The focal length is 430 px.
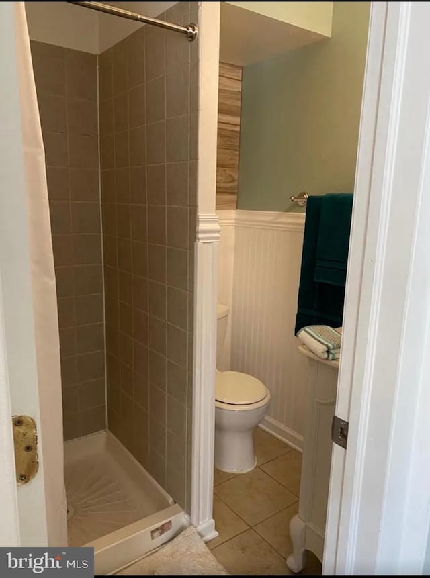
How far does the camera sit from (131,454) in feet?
6.98

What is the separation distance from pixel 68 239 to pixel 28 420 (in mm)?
1728

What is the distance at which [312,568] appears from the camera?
164 centimetres

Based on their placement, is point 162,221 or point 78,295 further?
point 78,295

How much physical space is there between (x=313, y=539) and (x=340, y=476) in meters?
0.88

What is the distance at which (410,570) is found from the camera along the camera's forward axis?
748mm

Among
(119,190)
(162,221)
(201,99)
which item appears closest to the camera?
(201,99)

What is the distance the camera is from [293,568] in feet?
5.22

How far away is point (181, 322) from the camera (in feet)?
5.32

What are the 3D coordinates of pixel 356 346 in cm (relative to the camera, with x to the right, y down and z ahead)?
(24, 10, 73)

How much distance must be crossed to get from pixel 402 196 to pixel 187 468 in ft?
4.56

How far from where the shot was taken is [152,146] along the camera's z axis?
1683mm

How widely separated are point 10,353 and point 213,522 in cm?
154

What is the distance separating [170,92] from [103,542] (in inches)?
63.6

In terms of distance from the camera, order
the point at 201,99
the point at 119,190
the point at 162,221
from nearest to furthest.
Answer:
1. the point at 201,99
2. the point at 162,221
3. the point at 119,190

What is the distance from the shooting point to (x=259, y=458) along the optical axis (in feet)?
7.55

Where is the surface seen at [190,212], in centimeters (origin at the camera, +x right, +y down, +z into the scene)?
(-8, -27, 150)

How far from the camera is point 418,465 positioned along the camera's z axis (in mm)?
710

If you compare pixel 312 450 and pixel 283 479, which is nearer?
pixel 312 450

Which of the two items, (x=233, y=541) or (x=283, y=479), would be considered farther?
(x=283, y=479)

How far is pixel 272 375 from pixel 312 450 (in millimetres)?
990

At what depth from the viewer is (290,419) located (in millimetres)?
2393

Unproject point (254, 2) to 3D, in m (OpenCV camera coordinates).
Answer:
(0.15, -1.13, 1.71)
